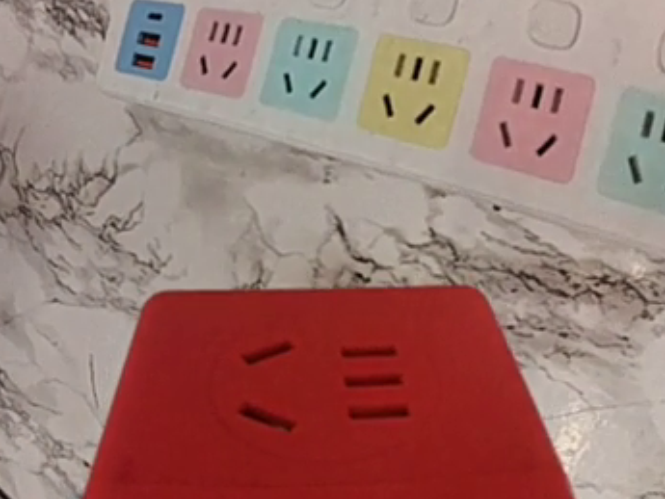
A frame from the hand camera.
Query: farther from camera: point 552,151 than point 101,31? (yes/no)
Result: No
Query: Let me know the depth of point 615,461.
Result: About 213 millimetres
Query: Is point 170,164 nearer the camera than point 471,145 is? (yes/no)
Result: No
